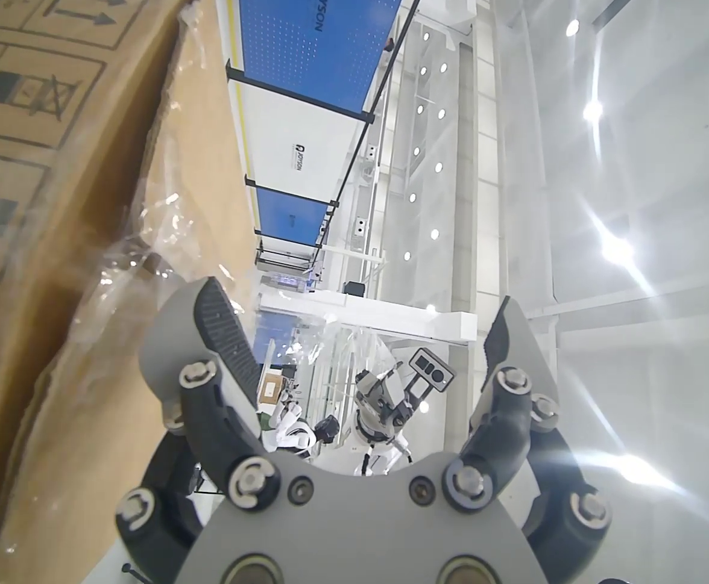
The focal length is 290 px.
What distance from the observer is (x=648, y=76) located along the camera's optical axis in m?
3.03

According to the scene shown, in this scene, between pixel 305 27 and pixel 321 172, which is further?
pixel 321 172

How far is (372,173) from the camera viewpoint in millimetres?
6343

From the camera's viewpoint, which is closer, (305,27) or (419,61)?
(305,27)

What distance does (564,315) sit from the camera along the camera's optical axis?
4.24 metres

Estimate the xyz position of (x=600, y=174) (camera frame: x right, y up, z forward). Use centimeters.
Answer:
(341.6, 164.3, 372.0)

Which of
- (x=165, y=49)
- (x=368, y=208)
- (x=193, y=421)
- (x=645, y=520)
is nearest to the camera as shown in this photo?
(x=193, y=421)

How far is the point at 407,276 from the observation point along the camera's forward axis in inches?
245.17

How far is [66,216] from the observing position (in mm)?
70

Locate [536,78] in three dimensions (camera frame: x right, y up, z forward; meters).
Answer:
(3.232, 3.813, 4.745)

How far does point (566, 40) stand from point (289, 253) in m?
5.71

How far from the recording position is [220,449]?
0.224ft

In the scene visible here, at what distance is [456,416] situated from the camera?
5.11 m

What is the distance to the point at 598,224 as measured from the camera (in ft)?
12.29

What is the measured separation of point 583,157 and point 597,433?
3911mm

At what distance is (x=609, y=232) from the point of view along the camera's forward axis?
11.866 feet

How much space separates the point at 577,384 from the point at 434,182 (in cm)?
450.2

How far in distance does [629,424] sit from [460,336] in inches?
97.95

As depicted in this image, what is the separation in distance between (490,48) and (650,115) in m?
4.07

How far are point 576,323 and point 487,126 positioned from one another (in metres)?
4.10

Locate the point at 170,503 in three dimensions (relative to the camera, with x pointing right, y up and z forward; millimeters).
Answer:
(-45, -52, 69)

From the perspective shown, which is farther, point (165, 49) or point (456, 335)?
point (456, 335)

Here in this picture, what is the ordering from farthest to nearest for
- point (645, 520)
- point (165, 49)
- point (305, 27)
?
point (645, 520)
point (305, 27)
point (165, 49)
